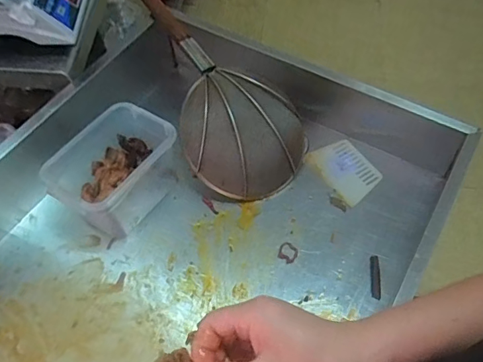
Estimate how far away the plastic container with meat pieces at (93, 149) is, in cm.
92.3
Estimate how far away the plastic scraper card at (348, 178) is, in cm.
104.7
